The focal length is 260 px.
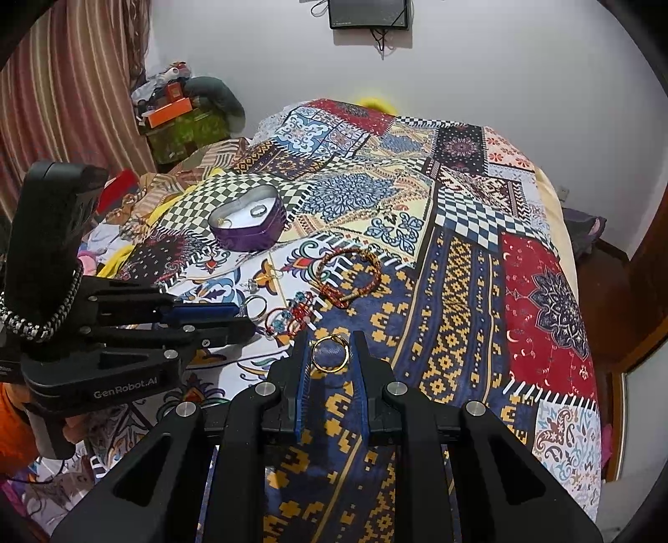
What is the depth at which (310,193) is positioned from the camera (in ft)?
1.133

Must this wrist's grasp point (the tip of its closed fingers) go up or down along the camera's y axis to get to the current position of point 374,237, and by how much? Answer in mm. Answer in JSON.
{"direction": "up", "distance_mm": 73}

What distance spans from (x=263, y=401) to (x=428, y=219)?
0.247 metres

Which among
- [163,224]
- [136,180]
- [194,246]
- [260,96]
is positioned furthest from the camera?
[260,96]

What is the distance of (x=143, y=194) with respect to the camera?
0.815 metres

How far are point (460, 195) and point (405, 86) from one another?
1.127 meters

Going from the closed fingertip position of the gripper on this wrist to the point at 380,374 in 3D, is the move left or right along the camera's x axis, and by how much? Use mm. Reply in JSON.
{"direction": "right", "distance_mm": 18}

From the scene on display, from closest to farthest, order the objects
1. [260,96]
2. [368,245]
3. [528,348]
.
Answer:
[528,348] < [368,245] < [260,96]

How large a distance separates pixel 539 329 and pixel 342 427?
19.5 cm

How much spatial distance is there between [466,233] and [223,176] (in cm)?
44.0

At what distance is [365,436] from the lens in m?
0.066

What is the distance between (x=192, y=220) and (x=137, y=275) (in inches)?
4.64

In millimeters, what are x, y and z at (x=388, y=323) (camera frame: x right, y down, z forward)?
(43, 32, 170)

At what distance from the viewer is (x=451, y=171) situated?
41.1 centimetres

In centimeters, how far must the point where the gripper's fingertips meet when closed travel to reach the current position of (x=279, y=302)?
7.6

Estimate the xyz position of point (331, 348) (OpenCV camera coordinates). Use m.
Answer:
(0.004, 0.045, 0.158)

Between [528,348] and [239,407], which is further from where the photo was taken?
[528,348]

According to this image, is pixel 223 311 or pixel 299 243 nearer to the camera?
pixel 223 311

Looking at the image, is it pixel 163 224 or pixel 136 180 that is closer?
pixel 163 224

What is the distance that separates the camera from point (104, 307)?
4.60 inches

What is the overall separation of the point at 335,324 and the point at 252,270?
0.309ft

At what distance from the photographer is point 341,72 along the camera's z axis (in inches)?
42.50

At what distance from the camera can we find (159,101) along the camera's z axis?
1.068 metres

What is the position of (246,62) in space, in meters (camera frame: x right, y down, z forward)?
(-0.497, -1.349, 1.149)

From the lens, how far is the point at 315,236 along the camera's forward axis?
0.791 feet

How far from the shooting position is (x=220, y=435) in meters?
0.063

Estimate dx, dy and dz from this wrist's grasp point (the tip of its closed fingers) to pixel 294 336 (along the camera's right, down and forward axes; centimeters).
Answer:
(-2.2, 0.4, 4.0)
